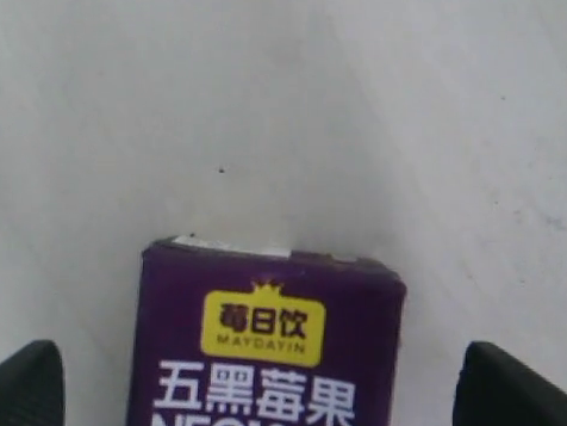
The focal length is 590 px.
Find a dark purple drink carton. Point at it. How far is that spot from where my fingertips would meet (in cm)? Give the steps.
Where the fingertips would meet: pixel (264, 380), depth: about 12.0 cm
Dark purple drink carton: pixel (262, 394), depth: about 10.8 cm
Forward = object depth - fingertip depth = 10.8 - 12.0 = -1.2 cm
Right of the fingertips: about 0.0 cm
Down from the fingertips: about -0.1 cm
Straight-line distance = sqrt(forward^2 + right^2 + down^2) = sqrt((-1.2)^2 + 0.0^2 + (-0.1)^2) = 1.2 cm
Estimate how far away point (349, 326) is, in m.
0.107
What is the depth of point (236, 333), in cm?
10.8
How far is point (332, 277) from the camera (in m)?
0.107
